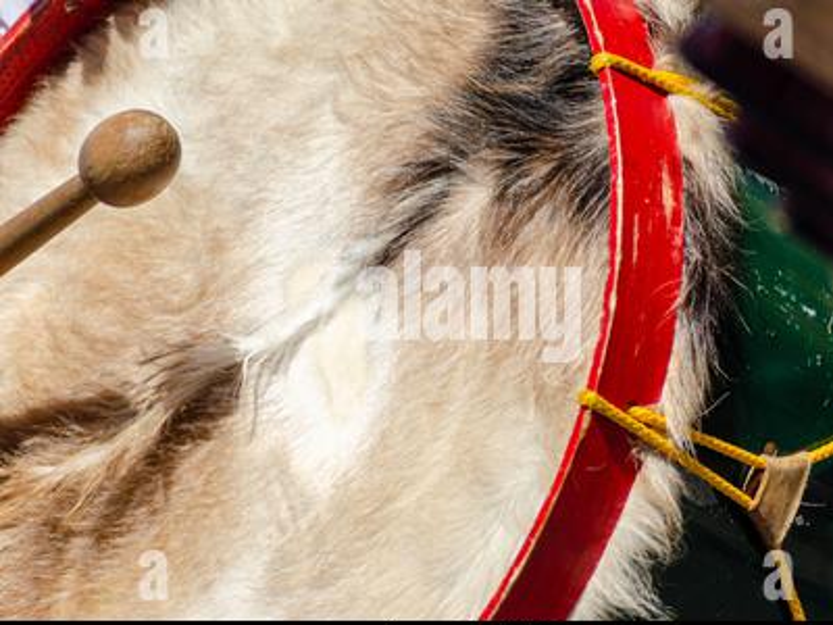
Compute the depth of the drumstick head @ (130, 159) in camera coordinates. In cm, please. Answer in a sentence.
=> The depth of the drumstick head @ (130, 159) is 87.0cm.
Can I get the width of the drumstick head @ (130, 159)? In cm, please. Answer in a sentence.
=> To fit around the drumstick head @ (130, 159), the fingers should spread 4.0cm.
